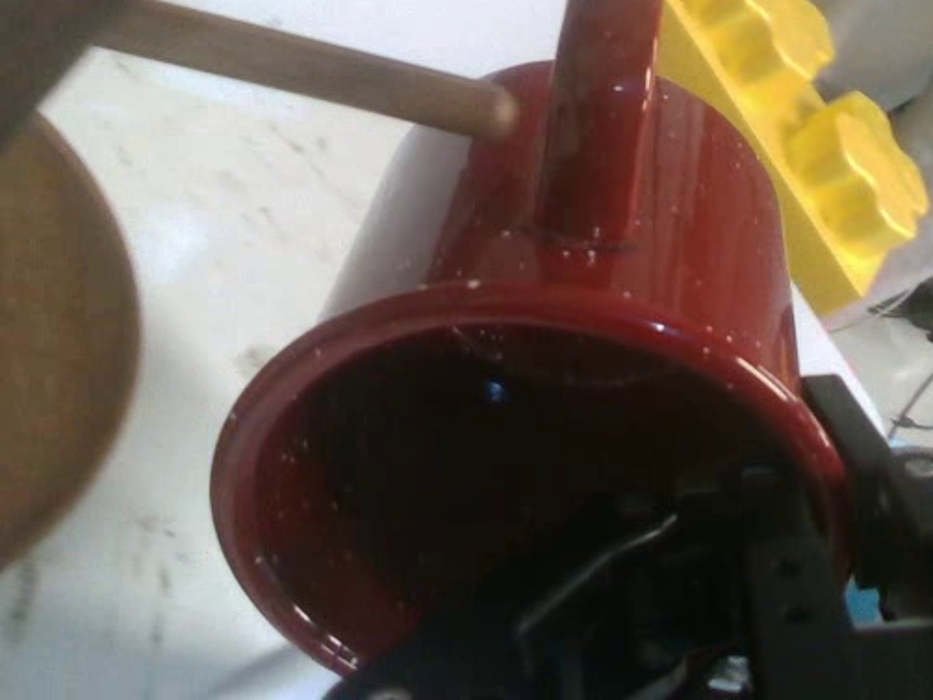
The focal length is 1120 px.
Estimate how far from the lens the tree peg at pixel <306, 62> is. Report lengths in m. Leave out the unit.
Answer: 0.180
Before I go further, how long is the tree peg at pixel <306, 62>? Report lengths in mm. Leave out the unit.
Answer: 60
